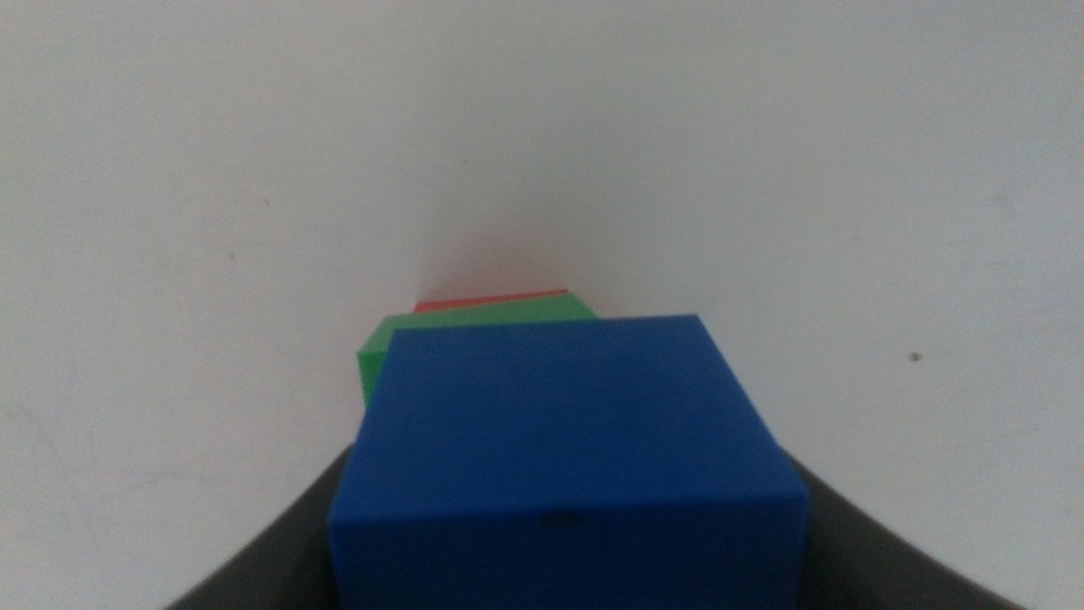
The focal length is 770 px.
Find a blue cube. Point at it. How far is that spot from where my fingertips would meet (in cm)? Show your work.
Where the fingertips would meet: pixel (566, 504), depth: about 11.9 cm
Blue cube: pixel (568, 458), depth: about 9.8 cm
Ahead = object depth - fingertip depth = 9.8 - 11.9 = -2.1 cm
Right of the fingertips: about 0.0 cm
Down from the fingertips: about -1.1 cm
Distance = sqrt(ahead^2 + right^2 + down^2) = sqrt((-2.1)^2 + 0.0^2 + (-1.1)^2) = 2.4 cm
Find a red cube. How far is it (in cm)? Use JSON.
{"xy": [434, 305], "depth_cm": 24.5}
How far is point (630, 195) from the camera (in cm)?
24.8
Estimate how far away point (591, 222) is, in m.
0.247
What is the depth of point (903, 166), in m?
0.257
